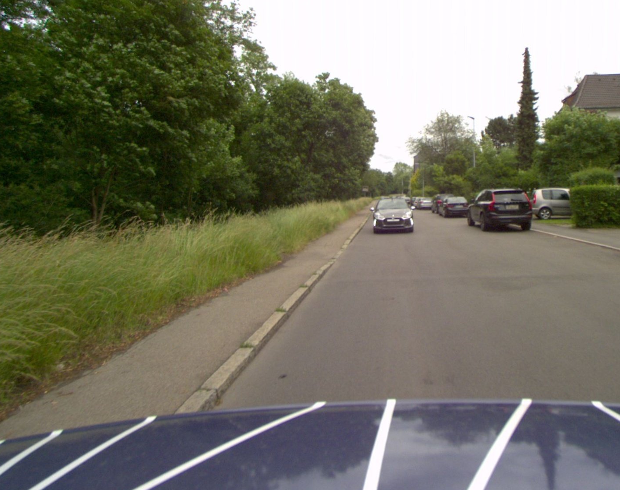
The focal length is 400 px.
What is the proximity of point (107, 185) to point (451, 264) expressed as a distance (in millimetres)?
11081

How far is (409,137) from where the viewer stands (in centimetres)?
5147

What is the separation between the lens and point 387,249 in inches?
485

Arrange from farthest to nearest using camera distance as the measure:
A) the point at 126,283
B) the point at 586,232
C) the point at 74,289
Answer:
the point at 586,232 → the point at 126,283 → the point at 74,289

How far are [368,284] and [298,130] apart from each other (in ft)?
73.6

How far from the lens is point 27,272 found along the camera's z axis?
5140 mm

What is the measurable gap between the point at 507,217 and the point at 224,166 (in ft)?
50.5

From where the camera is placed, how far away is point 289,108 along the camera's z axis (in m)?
27.9

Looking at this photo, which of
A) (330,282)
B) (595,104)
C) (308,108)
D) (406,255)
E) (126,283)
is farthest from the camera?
(595,104)

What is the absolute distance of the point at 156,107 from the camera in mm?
12602

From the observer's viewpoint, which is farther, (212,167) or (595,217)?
(212,167)

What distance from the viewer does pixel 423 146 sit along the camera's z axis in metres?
52.0

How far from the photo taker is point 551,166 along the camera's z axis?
21.0 meters

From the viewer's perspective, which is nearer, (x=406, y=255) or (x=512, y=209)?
(x=406, y=255)

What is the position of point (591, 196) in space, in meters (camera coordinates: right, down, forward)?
(10.55, -1.73, 13.13)

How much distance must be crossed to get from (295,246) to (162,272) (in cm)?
614

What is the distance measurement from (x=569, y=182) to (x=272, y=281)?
19487 mm

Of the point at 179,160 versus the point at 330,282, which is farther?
the point at 179,160

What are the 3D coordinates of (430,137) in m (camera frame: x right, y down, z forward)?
(16.28, -14.33, 50.59)

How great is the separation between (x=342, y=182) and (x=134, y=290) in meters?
25.9

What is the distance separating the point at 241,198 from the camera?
3101 cm

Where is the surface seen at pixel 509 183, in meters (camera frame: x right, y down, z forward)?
(16.37, -4.96, 29.99)

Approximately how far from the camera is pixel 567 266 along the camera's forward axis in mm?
7890
